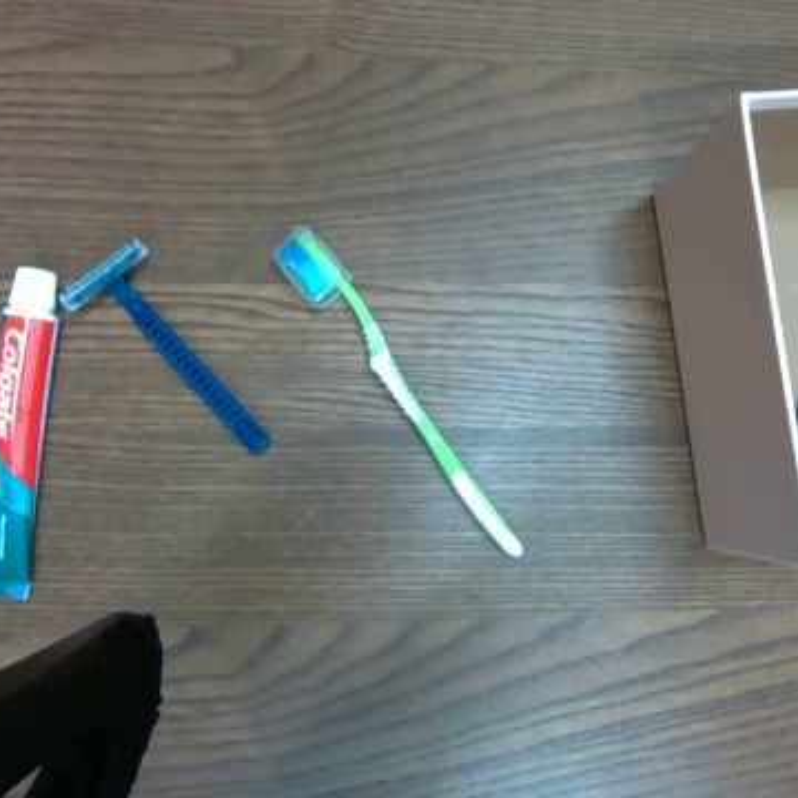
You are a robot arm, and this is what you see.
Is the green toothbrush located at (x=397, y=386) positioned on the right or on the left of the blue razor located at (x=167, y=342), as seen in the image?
Right.
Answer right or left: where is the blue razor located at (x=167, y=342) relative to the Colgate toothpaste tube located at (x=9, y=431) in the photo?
Right.
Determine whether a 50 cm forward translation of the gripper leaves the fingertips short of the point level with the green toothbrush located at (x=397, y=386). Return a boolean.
False
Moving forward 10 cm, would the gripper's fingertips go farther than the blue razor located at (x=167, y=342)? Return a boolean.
False
